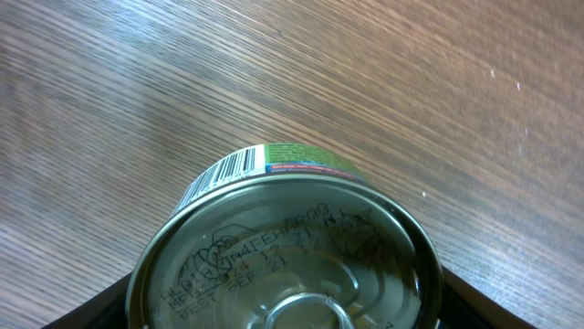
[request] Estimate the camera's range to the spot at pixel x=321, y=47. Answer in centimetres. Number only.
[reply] 14.0
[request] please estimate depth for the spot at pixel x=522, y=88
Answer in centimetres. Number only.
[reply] 14.8
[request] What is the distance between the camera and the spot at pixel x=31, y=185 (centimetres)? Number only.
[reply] 13.6
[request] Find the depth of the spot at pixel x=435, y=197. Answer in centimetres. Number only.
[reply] 14.9
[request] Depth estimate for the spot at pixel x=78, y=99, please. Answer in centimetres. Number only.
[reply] 13.5
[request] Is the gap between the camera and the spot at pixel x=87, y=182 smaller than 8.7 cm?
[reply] Nope
